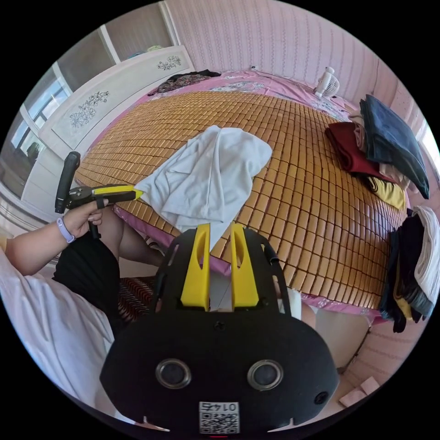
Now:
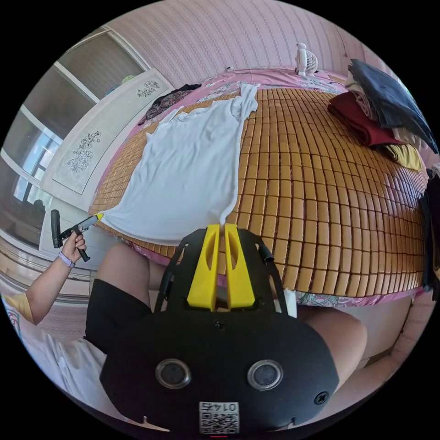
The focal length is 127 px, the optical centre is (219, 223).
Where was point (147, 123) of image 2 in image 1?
[156, 96]
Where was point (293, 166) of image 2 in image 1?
[269, 169]
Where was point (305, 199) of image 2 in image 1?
[270, 197]
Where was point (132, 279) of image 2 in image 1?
[106, 237]
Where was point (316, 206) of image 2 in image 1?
[278, 205]
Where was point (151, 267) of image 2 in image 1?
[125, 232]
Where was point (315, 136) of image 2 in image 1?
[300, 150]
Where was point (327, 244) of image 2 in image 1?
[280, 238]
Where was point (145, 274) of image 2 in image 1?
[118, 236]
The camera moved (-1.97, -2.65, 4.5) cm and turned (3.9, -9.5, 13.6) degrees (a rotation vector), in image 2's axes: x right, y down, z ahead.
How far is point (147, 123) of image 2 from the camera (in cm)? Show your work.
Same point in image 1: (156, 96)
Lens distortion: too large to triangulate
Estimated depth: about 86.4 cm
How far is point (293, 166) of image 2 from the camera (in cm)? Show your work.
Same point in image 1: (269, 169)
Lens distortion: too large to triangulate
Estimated depth: about 24.0 cm
